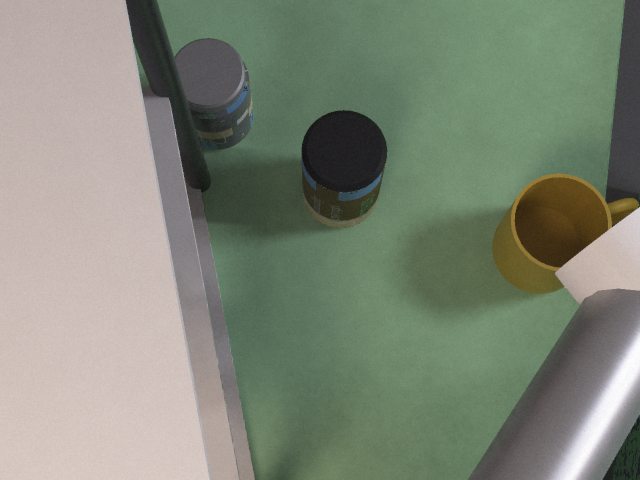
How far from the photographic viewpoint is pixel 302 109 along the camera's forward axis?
1003 mm

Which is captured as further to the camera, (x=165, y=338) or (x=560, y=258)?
(x=560, y=258)

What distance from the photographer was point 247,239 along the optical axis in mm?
976

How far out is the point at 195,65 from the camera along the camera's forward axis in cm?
89.9

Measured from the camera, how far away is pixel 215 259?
0.97 meters

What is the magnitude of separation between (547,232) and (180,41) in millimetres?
367

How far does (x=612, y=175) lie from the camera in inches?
70.63

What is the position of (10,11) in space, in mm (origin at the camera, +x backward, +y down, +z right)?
(-531, -107, -145)

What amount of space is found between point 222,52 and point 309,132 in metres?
0.10

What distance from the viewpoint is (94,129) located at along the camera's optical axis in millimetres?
518

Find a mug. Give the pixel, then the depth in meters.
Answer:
[552, 229], 0.976 meters

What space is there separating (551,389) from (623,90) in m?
1.40

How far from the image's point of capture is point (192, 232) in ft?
2.41

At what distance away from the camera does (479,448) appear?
0.94m

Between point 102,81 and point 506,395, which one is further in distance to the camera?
point 506,395

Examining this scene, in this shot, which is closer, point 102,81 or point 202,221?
point 102,81

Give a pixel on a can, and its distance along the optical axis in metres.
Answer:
(342, 168), 0.864 metres

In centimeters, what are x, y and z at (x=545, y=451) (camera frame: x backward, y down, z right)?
(-49.3, 9.2, 9.8)

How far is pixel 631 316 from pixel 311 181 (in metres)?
0.39
